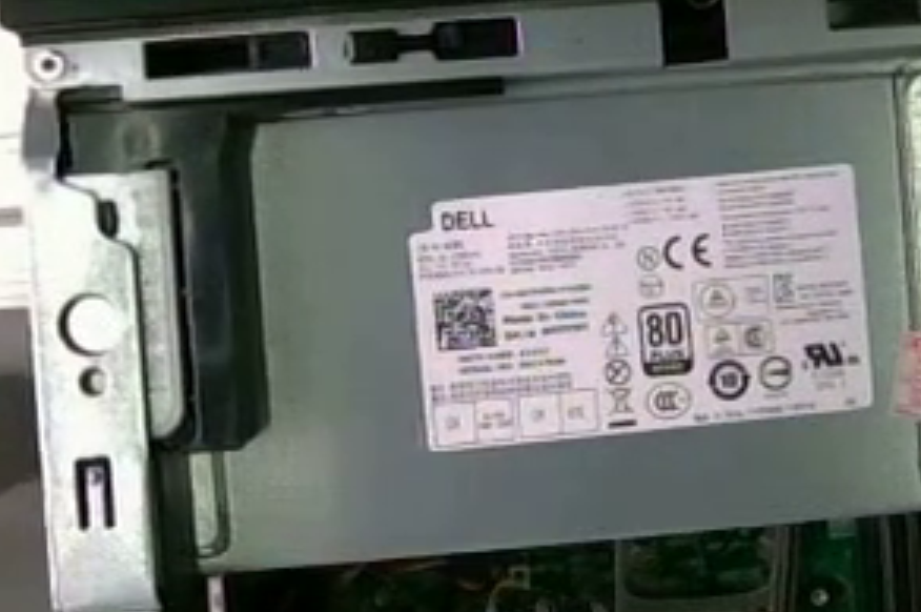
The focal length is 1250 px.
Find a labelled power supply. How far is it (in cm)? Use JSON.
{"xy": [597, 320], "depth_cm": 21.5}
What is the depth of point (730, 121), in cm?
21.5
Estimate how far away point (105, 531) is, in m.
0.197
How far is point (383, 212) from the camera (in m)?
0.213
